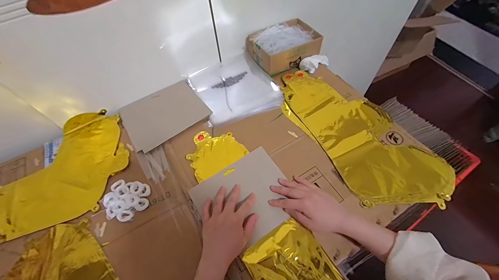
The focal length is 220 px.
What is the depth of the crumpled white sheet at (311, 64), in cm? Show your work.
Edges: (300, 69), (326, 56)
Real size ≈ 8.7 cm
Size in the image = sqrt((326 - 300)^2 + (69 - 56)^2) = 29 px
Distance from the camera = focal length * real size / size in the image = 220 * 8.7 / 29 = 66.0 cm
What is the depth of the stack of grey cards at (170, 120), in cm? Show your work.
Edges: (130, 139), (204, 102)
Real size ≈ 21.7 cm
Size in the image = sqrt((204 - 130)^2 + (139 - 102)^2) = 83 px
Distance from the camera = focal length * real size / size in the image = 220 * 21.7 / 83 = 57.5 cm
